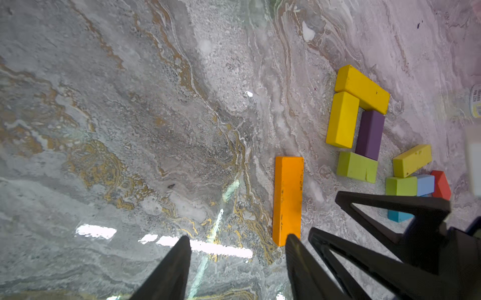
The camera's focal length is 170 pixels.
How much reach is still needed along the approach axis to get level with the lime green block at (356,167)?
12.0 cm ahead.

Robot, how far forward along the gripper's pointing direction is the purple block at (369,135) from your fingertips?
14.6 cm.

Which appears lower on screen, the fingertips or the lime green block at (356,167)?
In the image, the fingertips appear lower than the lime green block at (356,167).

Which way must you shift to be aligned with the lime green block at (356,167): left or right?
Pretty sure it's right.

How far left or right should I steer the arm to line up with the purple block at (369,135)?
17.7 cm right or so.

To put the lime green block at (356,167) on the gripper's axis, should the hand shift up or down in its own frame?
You'd move down.

